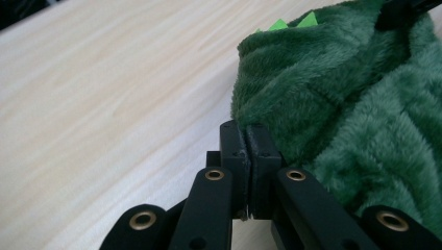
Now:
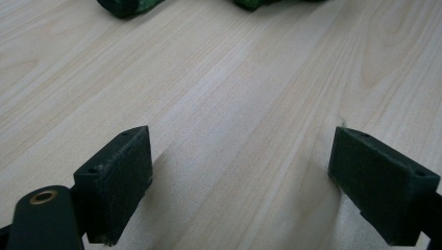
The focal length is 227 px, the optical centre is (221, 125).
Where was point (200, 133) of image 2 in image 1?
out of view
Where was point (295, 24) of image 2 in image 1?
out of view
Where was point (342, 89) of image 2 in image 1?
out of view
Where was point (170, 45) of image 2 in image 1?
out of view
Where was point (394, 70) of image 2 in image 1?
out of view
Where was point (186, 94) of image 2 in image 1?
out of view
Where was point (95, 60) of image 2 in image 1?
out of view
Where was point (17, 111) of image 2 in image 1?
out of view
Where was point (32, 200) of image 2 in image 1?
on the gripper
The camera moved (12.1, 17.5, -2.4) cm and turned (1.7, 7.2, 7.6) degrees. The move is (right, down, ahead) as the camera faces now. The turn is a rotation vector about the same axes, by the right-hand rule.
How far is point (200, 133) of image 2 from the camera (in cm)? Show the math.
Match in image 1: out of view, so can't triangulate
Depth by eye ~ 11.2 cm
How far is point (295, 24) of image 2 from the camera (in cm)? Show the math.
Match in image 1: out of view, so can't triangulate
Depth by eye ~ 15.0 cm
